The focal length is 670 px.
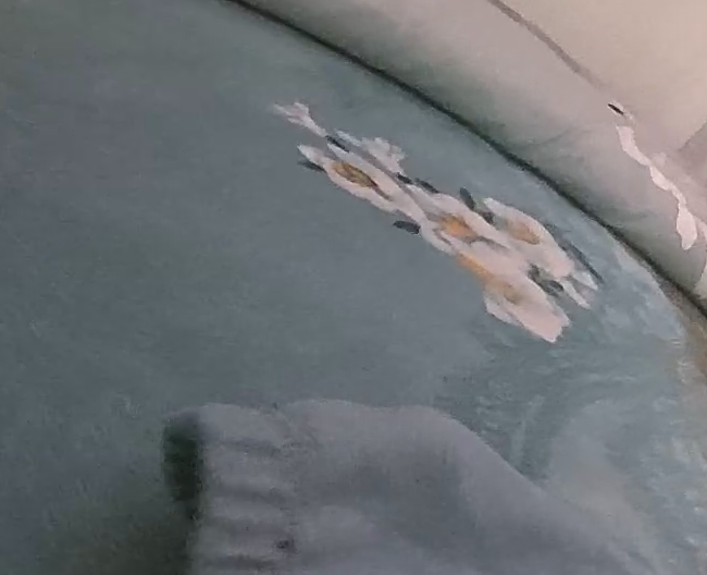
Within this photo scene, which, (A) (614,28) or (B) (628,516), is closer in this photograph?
(B) (628,516)

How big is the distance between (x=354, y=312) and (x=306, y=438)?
0.114 metres

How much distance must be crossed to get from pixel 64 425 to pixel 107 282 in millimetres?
55

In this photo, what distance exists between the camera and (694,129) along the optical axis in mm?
1883

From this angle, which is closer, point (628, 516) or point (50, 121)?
point (50, 121)

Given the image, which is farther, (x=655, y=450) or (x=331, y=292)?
(x=655, y=450)

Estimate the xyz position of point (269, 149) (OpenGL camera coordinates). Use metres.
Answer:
(-0.036, 0.065, -0.307)

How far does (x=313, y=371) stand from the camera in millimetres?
210

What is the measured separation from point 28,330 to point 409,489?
10.2cm

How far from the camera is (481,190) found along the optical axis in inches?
17.17

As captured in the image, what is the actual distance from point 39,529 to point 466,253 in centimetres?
26.9

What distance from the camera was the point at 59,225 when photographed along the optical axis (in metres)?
0.190

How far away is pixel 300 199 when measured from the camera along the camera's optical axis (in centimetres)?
28.8

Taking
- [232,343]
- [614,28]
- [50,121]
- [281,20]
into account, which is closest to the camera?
[232,343]

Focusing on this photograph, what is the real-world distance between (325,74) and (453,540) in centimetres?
34.8

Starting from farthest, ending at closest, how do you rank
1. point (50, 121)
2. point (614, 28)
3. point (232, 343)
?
point (614, 28) > point (50, 121) > point (232, 343)

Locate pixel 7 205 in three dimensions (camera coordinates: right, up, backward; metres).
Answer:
(-0.102, 0.030, -0.185)

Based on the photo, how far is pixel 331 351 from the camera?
22.3 cm

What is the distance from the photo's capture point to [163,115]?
10.89 inches

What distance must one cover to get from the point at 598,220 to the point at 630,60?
1484mm

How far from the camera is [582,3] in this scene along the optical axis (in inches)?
66.18

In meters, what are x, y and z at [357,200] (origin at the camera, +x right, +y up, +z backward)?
(0.003, 0.042, -0.319)

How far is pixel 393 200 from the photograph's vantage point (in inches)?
13.52
